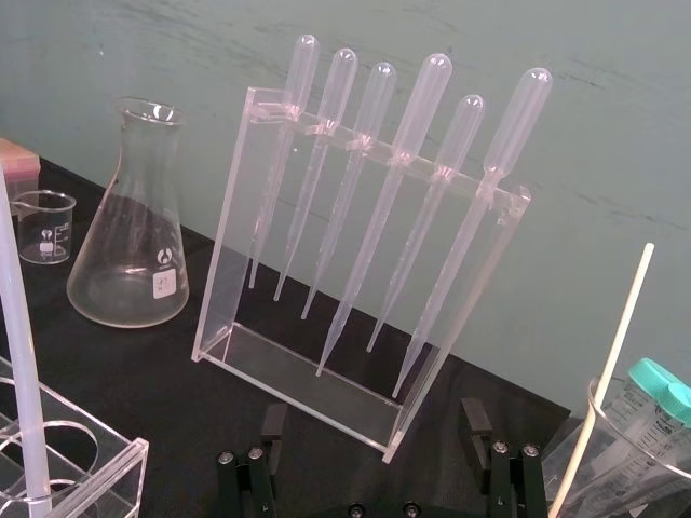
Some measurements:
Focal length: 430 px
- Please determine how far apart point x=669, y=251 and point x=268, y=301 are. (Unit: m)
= 0.509
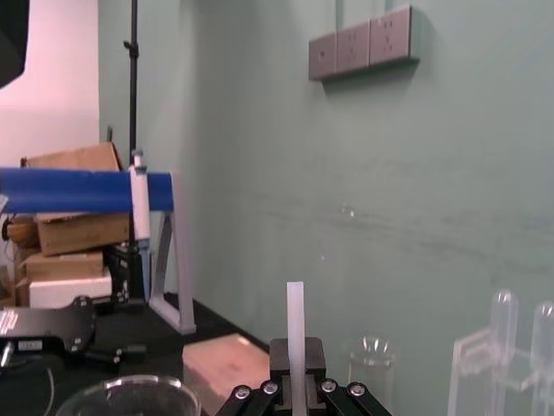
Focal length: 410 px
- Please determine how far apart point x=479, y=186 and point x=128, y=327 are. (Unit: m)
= 0.644
